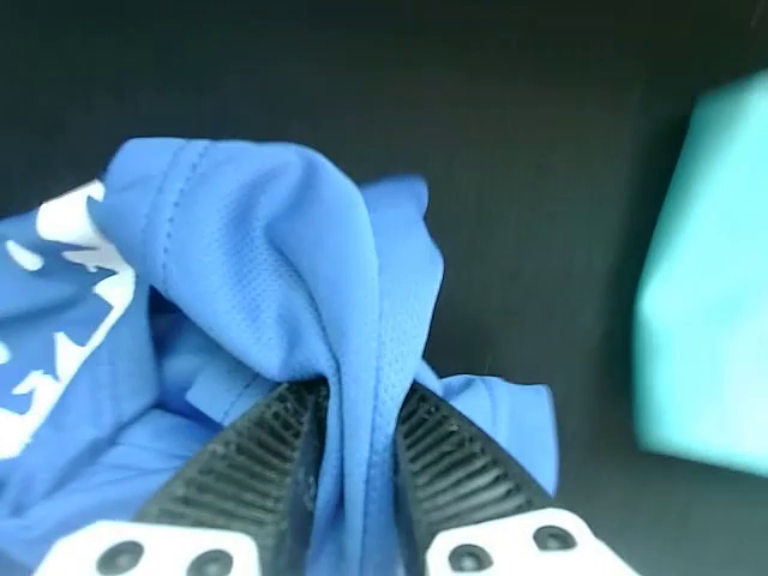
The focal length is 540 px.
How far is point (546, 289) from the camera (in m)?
0.221
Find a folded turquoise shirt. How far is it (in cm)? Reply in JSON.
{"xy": [708, 301], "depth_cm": 19.7}
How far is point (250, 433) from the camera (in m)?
0.101
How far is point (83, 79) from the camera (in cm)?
22.9
